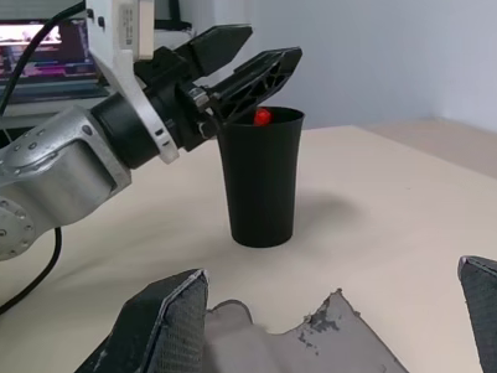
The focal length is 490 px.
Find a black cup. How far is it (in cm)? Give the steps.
Pixel: (257, 205)
Opposite edges: (223, 173), (295, 180)
Apparent span = √((295 - 223)² + (180 - 173)²) = 72 px
True span ≈ 6.4 cm
Distance from the camera = focal length × true span / apparent span = 490 × 6.4 / 72 = 43.6 cm
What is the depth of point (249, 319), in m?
0.324
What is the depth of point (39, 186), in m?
0.292
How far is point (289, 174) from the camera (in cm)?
43.0
